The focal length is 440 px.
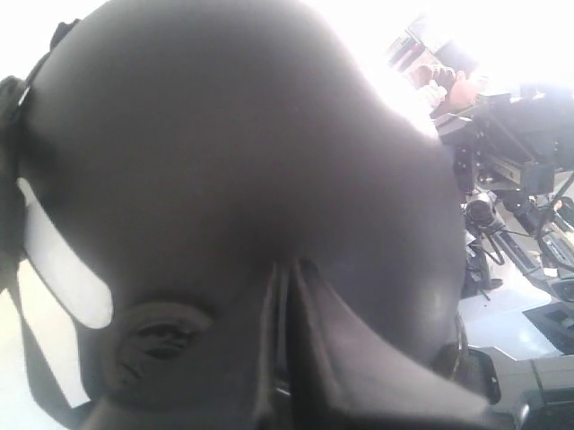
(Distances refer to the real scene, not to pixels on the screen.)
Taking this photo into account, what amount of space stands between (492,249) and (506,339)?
254mm

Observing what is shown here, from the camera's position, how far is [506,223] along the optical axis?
3.496 ft

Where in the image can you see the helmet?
(225, 134)

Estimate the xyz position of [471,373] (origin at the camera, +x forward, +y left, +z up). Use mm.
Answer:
(529, -222, -212)

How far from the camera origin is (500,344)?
3.749ft

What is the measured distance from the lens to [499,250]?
107.7 cm

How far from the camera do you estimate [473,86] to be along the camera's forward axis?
1.69 metres

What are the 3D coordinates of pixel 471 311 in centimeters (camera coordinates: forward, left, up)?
(124.6, -52.3, -32.7)

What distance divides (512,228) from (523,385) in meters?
0.63

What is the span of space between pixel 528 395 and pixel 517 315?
0.78 m

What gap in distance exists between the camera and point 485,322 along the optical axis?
1204 millimetres

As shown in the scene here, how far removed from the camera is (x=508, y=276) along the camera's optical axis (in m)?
1.26

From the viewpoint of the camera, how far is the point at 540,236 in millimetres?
1011

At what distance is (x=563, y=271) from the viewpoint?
1.02 metres

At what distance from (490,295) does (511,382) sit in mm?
812
